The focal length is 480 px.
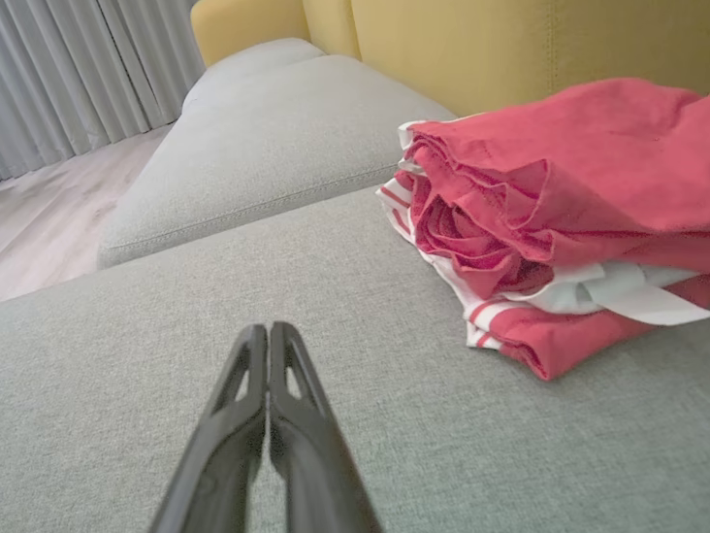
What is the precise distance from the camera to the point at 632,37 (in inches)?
21.59

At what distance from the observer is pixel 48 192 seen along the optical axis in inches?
99.57

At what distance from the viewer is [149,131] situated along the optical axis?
11.122 ft

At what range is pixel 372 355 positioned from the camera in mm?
239

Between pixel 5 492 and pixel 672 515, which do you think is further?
pixel 5 492

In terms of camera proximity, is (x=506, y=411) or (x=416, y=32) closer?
(x=506, y=411)

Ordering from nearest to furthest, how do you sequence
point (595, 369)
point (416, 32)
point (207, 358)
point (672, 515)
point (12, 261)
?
point (672, 515), point (595, 369), point (207, 358), point (416, 32), point (12, 261)

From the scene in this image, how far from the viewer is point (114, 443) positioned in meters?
0.214

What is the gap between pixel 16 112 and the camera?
3.145 m

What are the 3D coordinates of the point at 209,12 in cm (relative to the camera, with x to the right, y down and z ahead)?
(-76.2, -133.6, 249.8)

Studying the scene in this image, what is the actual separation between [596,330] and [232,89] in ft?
4.079

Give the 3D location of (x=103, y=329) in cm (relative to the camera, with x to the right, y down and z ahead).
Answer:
(-17.4, 4.3, 30.7)

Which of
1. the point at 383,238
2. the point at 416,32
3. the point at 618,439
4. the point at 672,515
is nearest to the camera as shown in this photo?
the point at 672,515

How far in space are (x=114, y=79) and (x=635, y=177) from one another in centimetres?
371.0

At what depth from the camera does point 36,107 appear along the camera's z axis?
316.4 cm

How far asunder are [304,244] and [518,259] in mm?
169

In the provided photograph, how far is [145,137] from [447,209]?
133.61 inches

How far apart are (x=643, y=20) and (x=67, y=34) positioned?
358.6cm

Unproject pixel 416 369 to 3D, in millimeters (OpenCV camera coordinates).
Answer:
(28, 48, 227)

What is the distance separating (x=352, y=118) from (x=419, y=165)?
45.1 cm

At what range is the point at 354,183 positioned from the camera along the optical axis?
609mm

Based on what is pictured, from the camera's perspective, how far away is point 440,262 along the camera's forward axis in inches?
10.88
